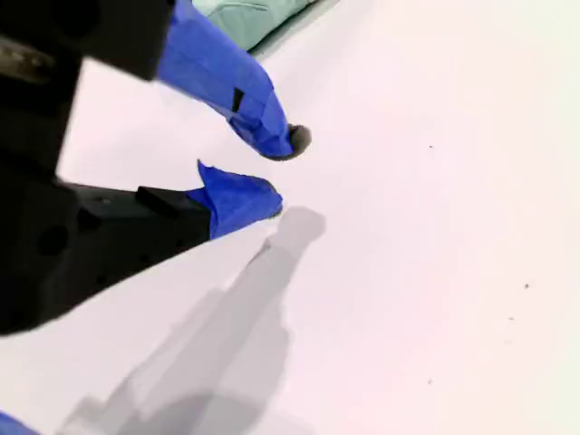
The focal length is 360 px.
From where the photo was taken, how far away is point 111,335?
150mm

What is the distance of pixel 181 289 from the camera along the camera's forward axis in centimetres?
14.9

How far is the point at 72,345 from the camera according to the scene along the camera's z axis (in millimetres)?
154

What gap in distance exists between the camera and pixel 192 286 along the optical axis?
0.148 metres

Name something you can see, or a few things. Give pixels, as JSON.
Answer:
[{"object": "tshirt", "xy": [254, 14]}]
